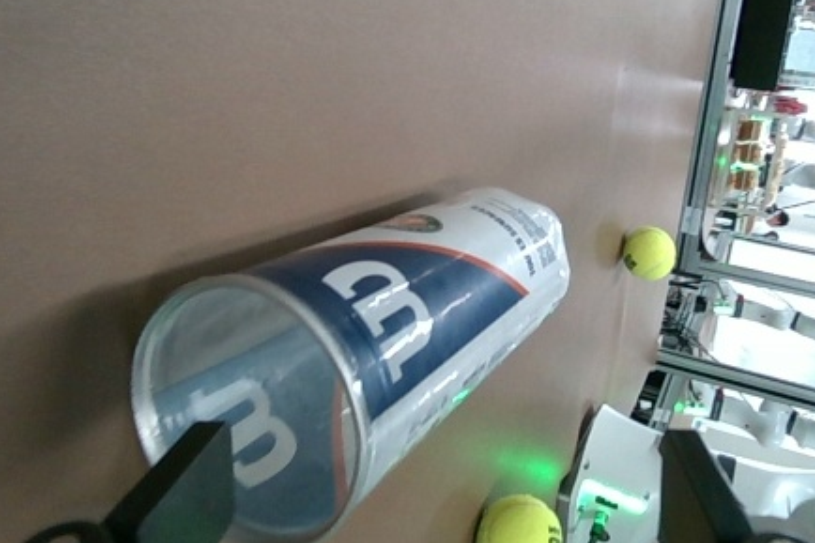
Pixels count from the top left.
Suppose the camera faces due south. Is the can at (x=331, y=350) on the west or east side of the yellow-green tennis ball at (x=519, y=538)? East.
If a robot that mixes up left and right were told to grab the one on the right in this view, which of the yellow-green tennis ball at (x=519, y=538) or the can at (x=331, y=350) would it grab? The can.
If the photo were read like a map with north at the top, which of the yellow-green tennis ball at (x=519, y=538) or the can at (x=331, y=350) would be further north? The can.
